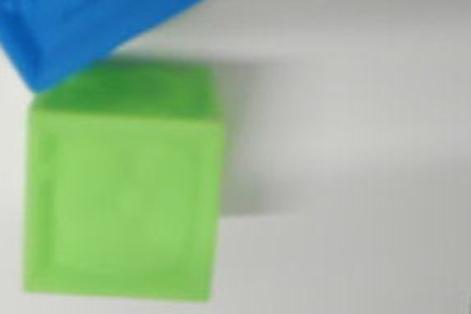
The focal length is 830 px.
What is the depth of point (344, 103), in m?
0.272
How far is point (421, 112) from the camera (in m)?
0.273
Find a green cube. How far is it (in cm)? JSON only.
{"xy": [130, 136], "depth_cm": 22.0}
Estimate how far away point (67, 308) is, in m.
0.294
